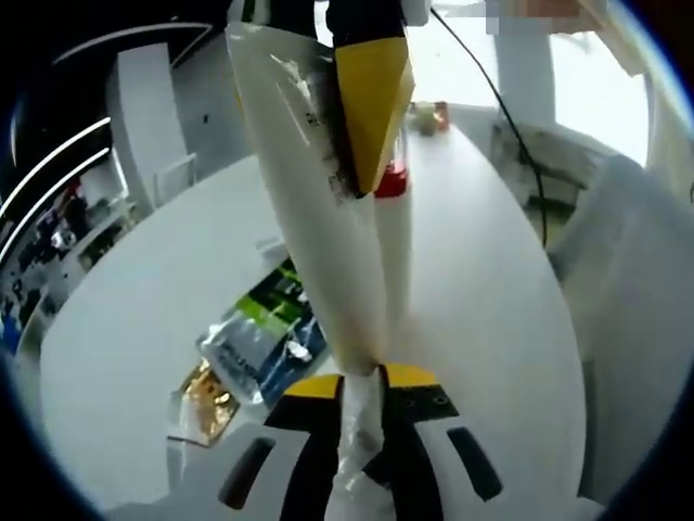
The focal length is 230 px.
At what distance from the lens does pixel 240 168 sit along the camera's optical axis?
88.2cm

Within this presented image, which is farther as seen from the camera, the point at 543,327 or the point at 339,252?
the point at 543,327

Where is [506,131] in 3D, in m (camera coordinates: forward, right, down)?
(1.518, 1.412, -1.170)

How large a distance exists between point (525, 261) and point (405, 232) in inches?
8.15

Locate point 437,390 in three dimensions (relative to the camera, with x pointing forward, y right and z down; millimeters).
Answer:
(71, 31, 47)

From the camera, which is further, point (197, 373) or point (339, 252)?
point (197, 373)

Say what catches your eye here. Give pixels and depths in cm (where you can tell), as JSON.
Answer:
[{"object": "gold sachet", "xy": [201, 396], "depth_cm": 13.9}, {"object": "red band", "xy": [392, 182]}, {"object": "silver pouch", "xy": [260, 331], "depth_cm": 19.3}]

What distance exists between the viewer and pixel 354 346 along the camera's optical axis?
0.320 ft

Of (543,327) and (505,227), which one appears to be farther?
(505,227)

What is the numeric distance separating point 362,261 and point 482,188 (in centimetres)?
42.9

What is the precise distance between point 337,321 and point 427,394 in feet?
0.14

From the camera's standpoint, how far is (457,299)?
0.653 ft

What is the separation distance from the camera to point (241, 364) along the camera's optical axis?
0.17 meters

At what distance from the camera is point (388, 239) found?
0.12 meters

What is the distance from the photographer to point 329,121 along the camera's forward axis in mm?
54

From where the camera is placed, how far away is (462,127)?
1.71 m

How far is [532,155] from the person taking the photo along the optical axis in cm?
153.3

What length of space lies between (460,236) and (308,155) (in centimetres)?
27.1
